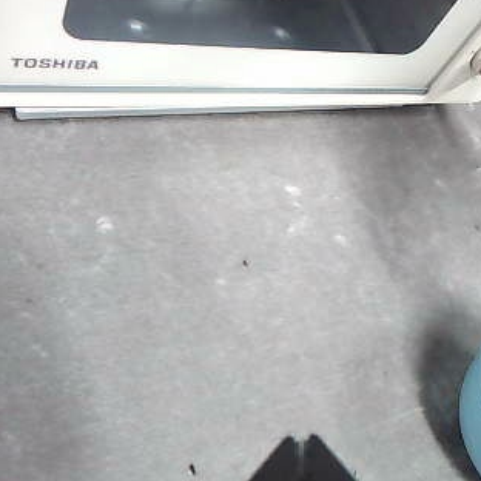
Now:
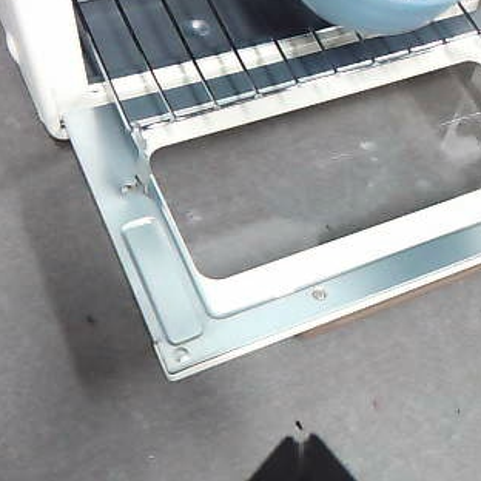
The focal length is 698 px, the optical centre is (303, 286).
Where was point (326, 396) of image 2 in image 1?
[224, 441]
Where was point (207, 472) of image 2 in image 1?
out of view
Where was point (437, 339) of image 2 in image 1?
[340, 396]
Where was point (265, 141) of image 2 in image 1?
[191, 160]
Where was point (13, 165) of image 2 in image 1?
out of view
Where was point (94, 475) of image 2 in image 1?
out of view
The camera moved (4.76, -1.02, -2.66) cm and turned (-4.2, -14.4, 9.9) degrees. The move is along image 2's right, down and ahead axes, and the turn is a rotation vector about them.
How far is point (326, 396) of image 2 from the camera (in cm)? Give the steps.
Match in image 1: (224, 441)
Lens distortion: small
Without the rotation = (224, 441) rotated by (4.2, 14.4, -9.9) degrees = (423, 385)
Parallax in x = 423 - 326 = 97 px
Pixels from centre = 423 - 303 = 120 px
Depth = (focal length * move right - pixels from centre * move ahead) / parallax = (698 * 4.76 - 120 * (-2.66)) / 97 = (3322.48 - (-319.2)) / 97 = 3641.68 / 97 = 37.5 cm
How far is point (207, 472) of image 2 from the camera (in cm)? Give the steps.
Match in image 1: out of view, so can't triangulate
Estimated depth ≈ 34.8 cm
